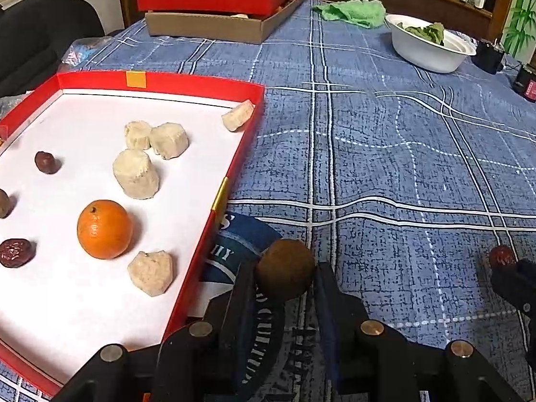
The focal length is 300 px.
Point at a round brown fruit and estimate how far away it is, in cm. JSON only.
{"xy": [285, 269], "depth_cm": 11.4}
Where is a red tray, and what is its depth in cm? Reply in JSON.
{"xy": [161, 80], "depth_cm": 25.7}
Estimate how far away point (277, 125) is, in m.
0.251
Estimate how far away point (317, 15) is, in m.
0.506
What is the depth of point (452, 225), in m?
0.191
